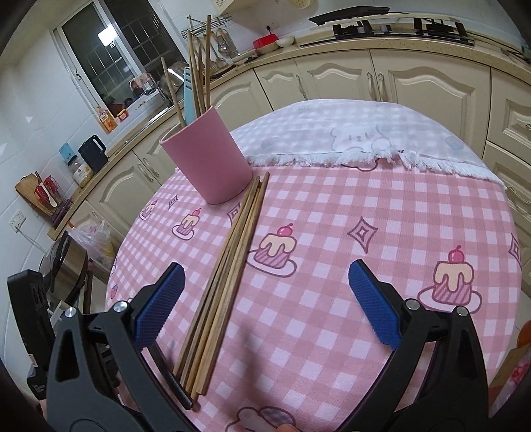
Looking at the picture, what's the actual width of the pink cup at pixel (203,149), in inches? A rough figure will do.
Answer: 3in
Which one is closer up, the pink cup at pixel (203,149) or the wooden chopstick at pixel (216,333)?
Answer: the wooden chopstick
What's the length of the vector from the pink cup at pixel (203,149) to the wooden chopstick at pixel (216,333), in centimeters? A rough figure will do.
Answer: 19cm
